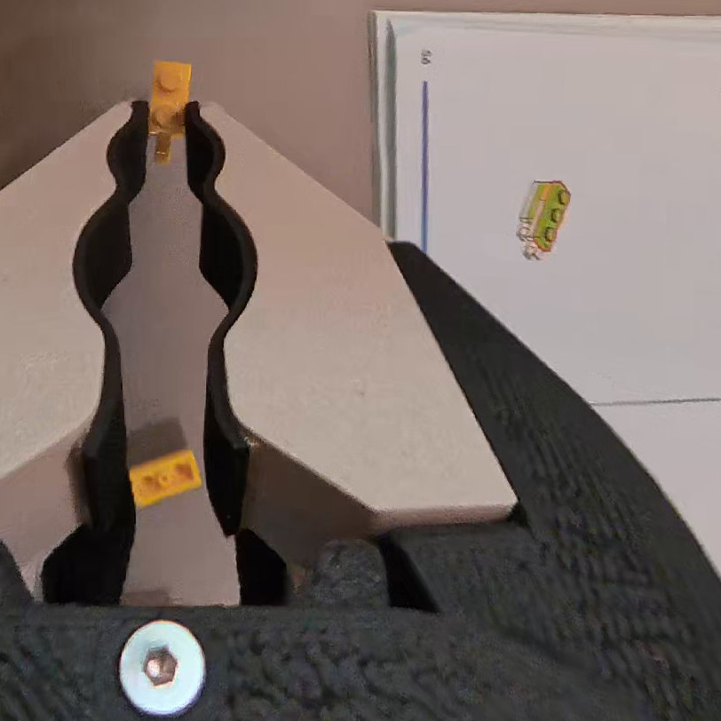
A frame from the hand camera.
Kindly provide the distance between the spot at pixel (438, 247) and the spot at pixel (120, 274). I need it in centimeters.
10.1

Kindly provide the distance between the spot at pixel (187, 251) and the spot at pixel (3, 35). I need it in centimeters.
6.7

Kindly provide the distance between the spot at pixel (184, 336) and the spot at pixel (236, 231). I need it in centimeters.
7.8

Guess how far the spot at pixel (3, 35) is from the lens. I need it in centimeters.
13.7

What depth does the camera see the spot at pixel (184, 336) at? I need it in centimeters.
17.0

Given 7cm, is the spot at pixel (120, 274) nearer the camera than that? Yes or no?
No

